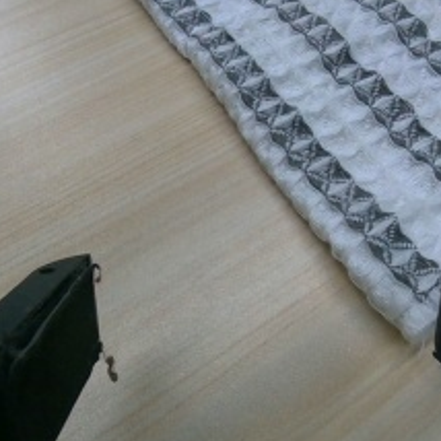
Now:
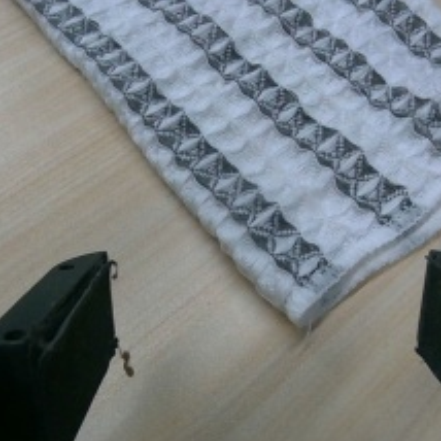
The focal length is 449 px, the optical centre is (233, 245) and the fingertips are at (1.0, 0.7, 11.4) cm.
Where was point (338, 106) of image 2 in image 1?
out of view
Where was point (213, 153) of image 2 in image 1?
[325, 156]
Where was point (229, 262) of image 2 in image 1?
[339, 269]
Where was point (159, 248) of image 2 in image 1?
[264, 247]
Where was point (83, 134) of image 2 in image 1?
[188, 124]
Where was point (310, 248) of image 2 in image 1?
[427, 264]
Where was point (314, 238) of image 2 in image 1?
[430, 253]
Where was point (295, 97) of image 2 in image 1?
[411, 108]
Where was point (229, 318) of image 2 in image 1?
[335, 327]
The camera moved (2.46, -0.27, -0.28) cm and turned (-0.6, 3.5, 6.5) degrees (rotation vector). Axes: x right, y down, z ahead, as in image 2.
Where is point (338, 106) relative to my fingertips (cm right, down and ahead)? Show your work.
In image 1: out of view, so can't triangulate
Estimated depth ≈ 16.5 cm
Right of the camera = (x − centre x) × depth ÷ focal length = (338 − 233) × 16.5 ÷ 449 = 3.9 cm
Down from the camera = (y − centre y) × depth ÷ focal length = (106 − 245) × 16.5 ÷ 449 = -5.1 cm
From the fingertips = (right, down, depth) − fingertips = (3.9, -5.1, 16.5) − (1.0, 0.7, 11.4) = (2.9, -5.8, 5.1) cm
Between the fingers? no
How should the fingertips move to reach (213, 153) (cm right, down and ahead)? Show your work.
In image 1: (325, 156)
Lens distortion: small
Corrected for the turn = (325, 156) rotated by (0.6, -3.5, -6.5) degrees = (286, 144)
Shift in x = 286 − 213 = 73 px
Pixels from centre = 286 − 233 = 53 px
Depth = (focal length × move right − pixels from centre × move ahead) ÷ shift = (449 × 2.46 − 53 × (-0.28)) ÷ 73 = (1104.54 − (-14.84)) ÷ 73 = 1119.38 ÷ 73 = 15.3 cm
Right of the camera = (x − centre x) × depth ÷ focal length = (213 − 233) × 15.3 ÷ 449 = -0.7 cm
Down from the camera = (y − centre y) × depth ÷ focal length = (153 − 245) × 15.3 ÷ 449 = -3.1 cm
From the fingertips = (right, down, depth) − fingertips = (-0.7, -3.1, 15.3) − (1.0, 0.7, 11.4) = (-1.7, -3.8, 3.9) cm
Between the fingers? no
